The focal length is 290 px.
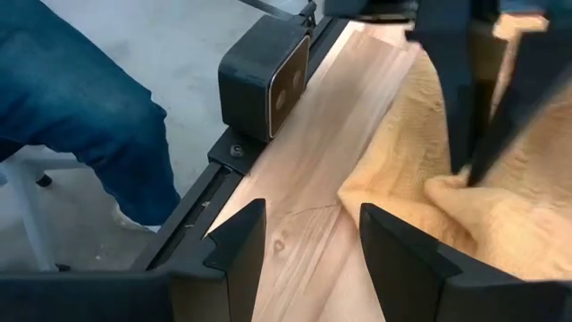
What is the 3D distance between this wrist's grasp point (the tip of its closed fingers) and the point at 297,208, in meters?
0.040

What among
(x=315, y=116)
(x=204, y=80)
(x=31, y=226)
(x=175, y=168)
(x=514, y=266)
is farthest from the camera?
(x=204, y=80)

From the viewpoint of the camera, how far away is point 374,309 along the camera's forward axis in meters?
0.128

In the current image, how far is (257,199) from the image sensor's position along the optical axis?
0.342 ft

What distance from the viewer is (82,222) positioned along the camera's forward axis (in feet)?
2.972

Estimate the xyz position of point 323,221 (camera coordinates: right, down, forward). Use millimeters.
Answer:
(19, 30, 147)

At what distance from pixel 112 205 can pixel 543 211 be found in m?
1.070

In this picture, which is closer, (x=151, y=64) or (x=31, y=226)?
(x=31, y=226)

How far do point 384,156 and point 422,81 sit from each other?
0.182ft

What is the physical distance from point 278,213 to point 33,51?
19.94 inches

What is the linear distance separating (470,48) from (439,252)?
9.8cm

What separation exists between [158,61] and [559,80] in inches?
55.69

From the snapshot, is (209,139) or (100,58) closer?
(100,58)

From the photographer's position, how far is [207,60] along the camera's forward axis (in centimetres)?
131.5

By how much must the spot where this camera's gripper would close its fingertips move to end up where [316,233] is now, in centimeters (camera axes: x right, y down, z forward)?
(0.5, 1.7, 3.4)

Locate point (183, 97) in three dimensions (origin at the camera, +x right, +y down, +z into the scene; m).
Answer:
(-0.423, -0.269, 1.196)

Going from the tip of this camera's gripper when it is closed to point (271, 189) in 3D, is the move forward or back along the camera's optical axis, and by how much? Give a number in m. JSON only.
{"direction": "forward", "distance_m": 0.044}

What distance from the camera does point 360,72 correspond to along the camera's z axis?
0.667 feet

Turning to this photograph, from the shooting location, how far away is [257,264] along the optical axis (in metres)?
0.088

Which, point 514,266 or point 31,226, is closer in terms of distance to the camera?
point 514,266

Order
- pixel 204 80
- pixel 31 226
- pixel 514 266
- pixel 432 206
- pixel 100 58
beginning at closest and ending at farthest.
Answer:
pixel 514 266 < pixel 432 206 < pixel 100 58 < pixel 31 226 < pixel 204 80

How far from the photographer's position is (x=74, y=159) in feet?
2.879

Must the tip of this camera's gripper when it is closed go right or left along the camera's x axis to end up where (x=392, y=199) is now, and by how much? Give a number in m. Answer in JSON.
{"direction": "right", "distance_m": 0.045}

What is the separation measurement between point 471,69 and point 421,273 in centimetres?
10.2

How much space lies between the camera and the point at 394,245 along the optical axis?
7.7 centimetres

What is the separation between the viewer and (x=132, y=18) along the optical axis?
4.578ft

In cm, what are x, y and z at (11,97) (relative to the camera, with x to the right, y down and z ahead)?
(-40.5, -9.6, 42.3)
